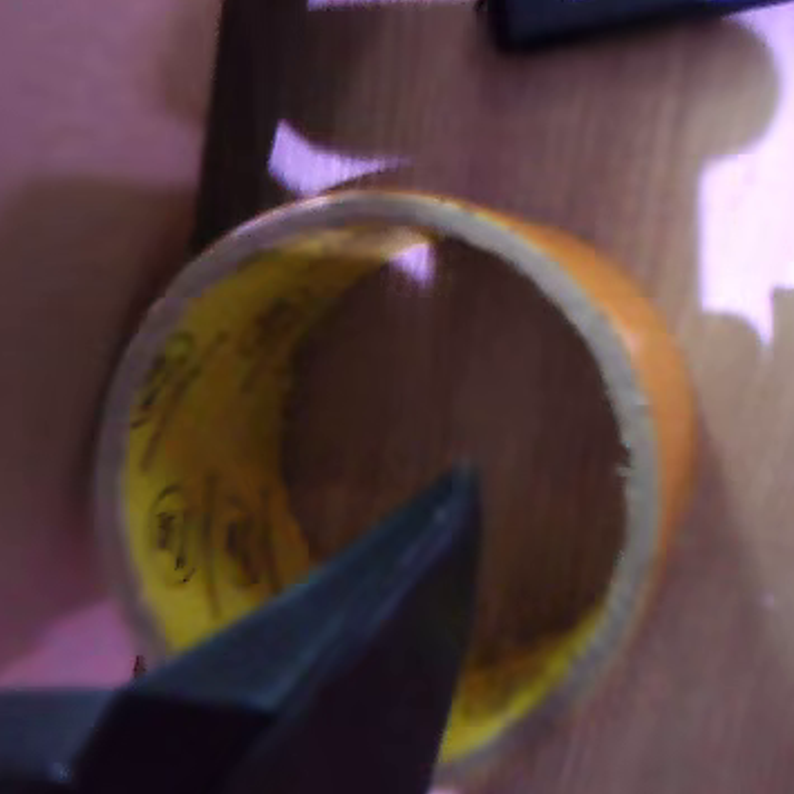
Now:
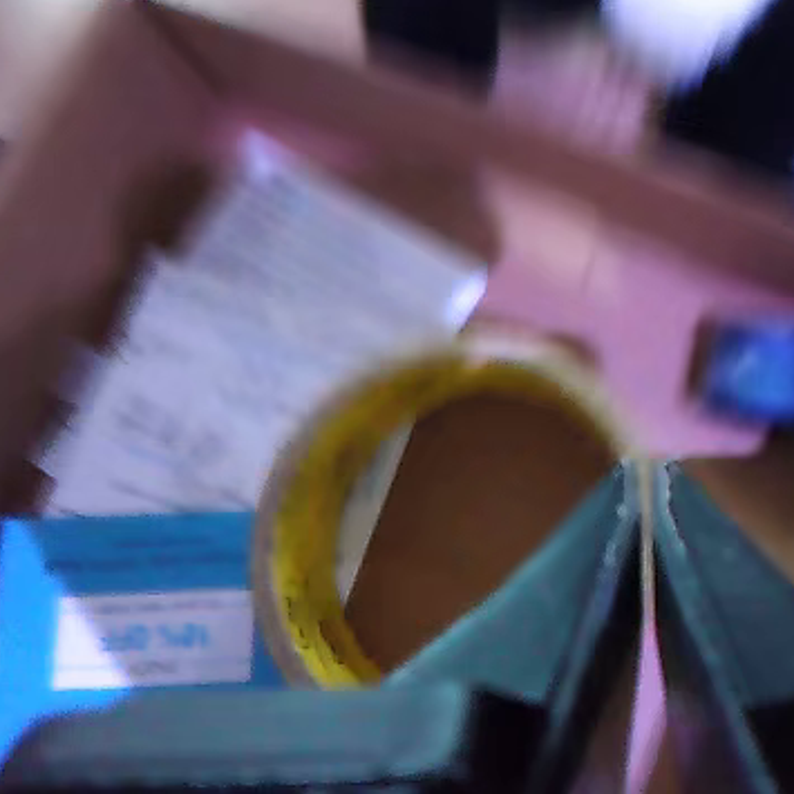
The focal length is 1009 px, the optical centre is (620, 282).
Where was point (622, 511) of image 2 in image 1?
on the gripper
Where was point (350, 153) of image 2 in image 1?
out of view
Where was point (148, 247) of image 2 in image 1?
out of view
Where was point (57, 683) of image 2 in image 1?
out of view
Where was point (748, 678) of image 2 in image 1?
on the gripper
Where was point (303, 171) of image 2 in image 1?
out of view
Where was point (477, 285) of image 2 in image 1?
out of view
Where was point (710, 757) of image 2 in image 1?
on the gripper
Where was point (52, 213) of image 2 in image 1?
out of view
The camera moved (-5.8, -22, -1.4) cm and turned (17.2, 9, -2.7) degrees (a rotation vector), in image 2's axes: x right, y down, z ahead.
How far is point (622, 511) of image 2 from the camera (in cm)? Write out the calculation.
Match in image 1: it moves with the camera, so can't triangulate
Estimated depth ~ 11.3 cm
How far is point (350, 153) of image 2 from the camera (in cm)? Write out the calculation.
Match in image 1: out of view, so can't triangulate
Estimated depth ~ 28.1 cm
